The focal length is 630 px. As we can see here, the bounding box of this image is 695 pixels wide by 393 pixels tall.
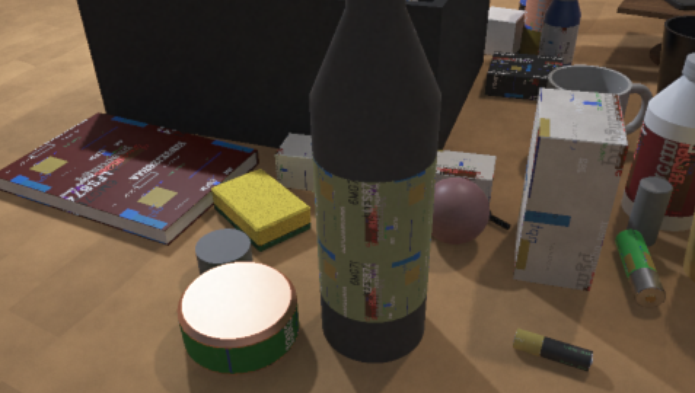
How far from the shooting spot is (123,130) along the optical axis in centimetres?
69.1

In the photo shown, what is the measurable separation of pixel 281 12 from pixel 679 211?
39.5 cm

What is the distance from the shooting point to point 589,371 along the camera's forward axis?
430 millimetres

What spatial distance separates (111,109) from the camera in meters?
0.740

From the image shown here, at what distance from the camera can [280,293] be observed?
1.461 ft

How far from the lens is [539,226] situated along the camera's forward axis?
47.2 cm

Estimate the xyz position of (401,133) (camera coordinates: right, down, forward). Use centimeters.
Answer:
(2.8, -3.4, 33.7)

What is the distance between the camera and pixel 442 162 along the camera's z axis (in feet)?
1.911

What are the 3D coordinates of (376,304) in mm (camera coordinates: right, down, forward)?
(18, 70, 405)

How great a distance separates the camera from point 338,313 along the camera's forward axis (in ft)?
1.385

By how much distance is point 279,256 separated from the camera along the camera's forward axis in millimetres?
533

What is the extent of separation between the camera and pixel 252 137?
689mm

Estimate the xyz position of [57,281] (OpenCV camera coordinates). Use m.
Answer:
(-0.241, 0.071, 0.510)
